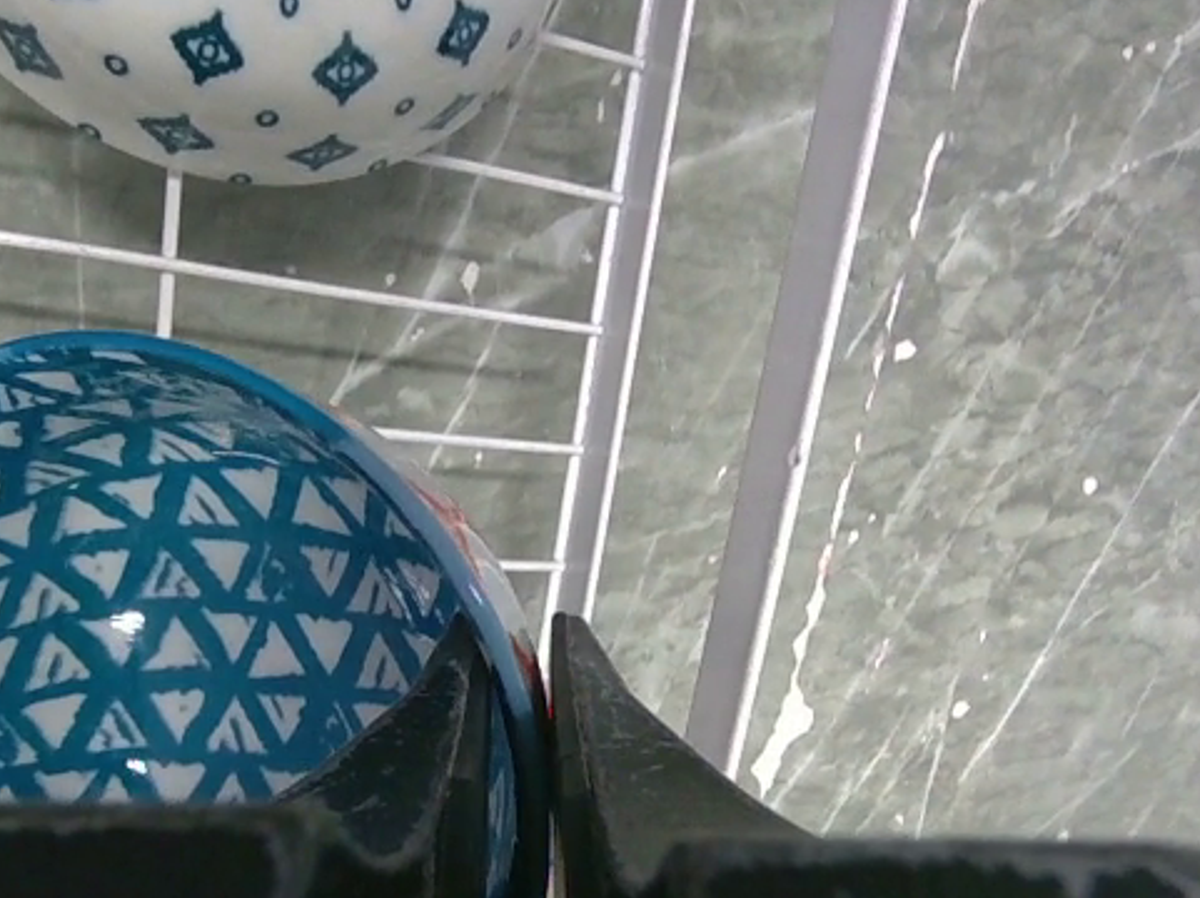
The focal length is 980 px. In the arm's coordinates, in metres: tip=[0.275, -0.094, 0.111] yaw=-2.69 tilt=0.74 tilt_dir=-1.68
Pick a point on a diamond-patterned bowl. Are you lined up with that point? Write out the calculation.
Diamond-patterned bowl: at (235, 46)
Spot straight below the gripper: (364, 494)
Gap right in the picture ≈ -0.036 m
Gap up in the picture ≈ 0.084 m
Picture right, in the arm's axes = (cos(yaw), sin(yaw)) = (cos(-2.69), sin(-2.69)) = (-0.900, -0.436)
Picture up, in the arm's axes = (-sin(yaw), cos(yaw)) = (0.436, -0.900)
Move = gap right · picture right + gap up · picture up = -0.036 · (-0.900, -0.436) + 0.084 · (0.436, -0.900) = (0.069, -0.060) m
Target = tip + move = (0.275, -0.094) + (0.069, -0.060) = (0.344, -0.154) m
Length of the move = √(0.069² + (-0.060)²) = 0.091 m
Lined up (within 0.02 m)? 0.091 ≥ 0.02, so no
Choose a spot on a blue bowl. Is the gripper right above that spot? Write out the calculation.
Blue bowl: at (125, 572)
Spot straight below the gripper: (364, 494)
Gap right in the picture ≈ -0.056 m
Gap up in the picture ≈ 0.002 m
Picture right, in the arm's axes = (cos(yaw), sin(yaw)) = (cos(-2.69), sin(-2.69)) = (-0.900, -0.436)
Picture up, in the arm's axes = (-sin(yaw), cos(yaw)) = (0.436, -0.900)
Move = gap right · picture right + gap up · picture up = -0.056 · (-0.900, -0.436) + 0.002 · (0.436, -0.900) = (0.051, 0.023) m
Target = tip + move = (0.275, -0.094) + (0.051, 0.023) = (0.326, -0.071) m
Length of the move = √(0.051² + 0.023²) = 0.056 m
Lined up (within 0.02 m)? 0.056 ≥ 0.02, so no
